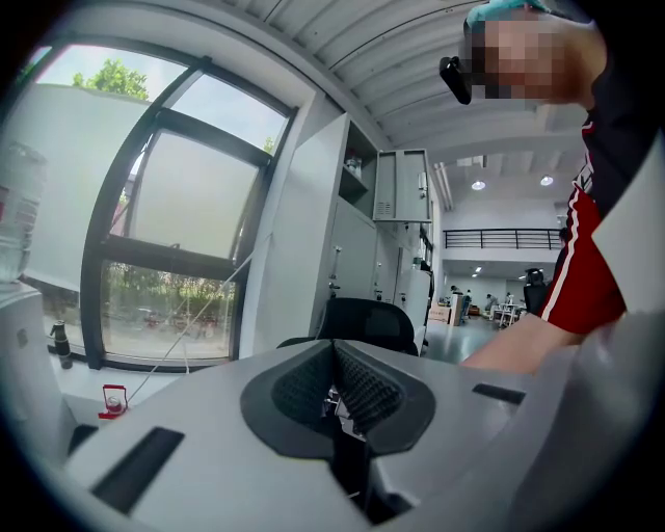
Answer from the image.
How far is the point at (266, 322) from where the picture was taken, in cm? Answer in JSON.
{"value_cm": 66.0}

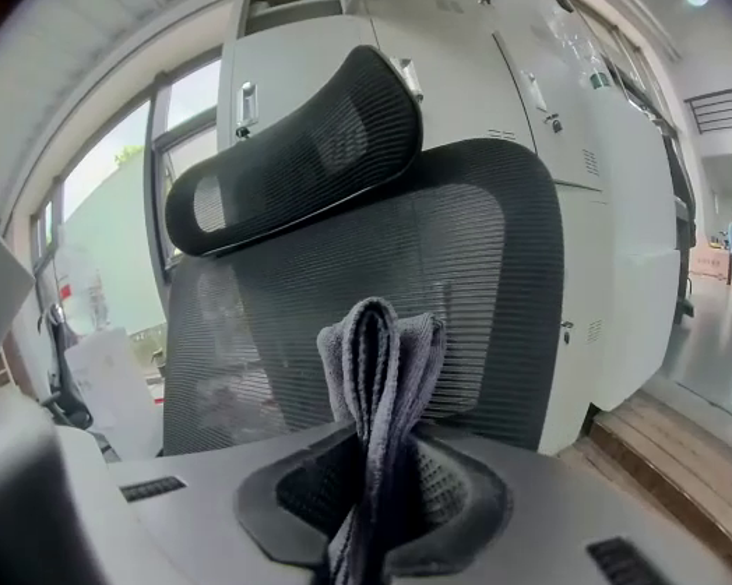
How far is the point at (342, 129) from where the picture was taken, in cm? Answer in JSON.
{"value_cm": 16.0}

